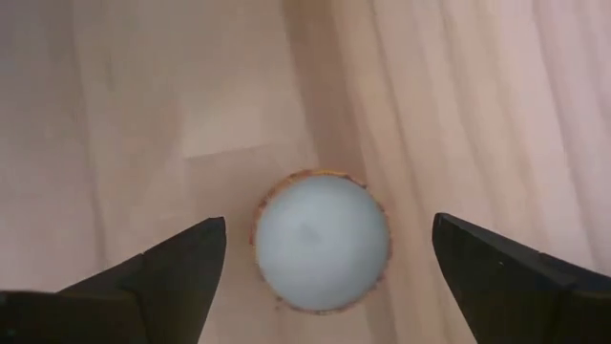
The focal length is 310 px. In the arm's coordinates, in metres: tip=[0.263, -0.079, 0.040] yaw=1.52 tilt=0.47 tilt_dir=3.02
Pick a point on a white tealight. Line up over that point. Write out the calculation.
White tealight: pixel (323, 238)
Going straight down, the gripper lands at: (325, 224)
Error right in the picture ≈ -0.001 m
Error up in the picture ≈ -0.006 m
Picture right, in the arm's axes = (cos(yaw), sin(yaw)) = (cos(1.52), sin(1.52)) = (0.051, 0.999)
Picture up, in the arm's axes = (-sin(yaw), cos(yaw)) = (-0.999, 0.051)
Move = error right × picture right + error up × picture up = -0.001 × (0.051, 0.999) + (-0.006) × (-0.999, 0.051) = (0.006, -0.001) m
Goal = tip + move = (0.263, -0.079) + (0.006, -0.001) = (0.269, -0.080) m
Length of the move = √(0.006² + (-0.001)²) = 0.006 m
Lined up already (within 0.02 m)? 0.006 < 0.02, so yes
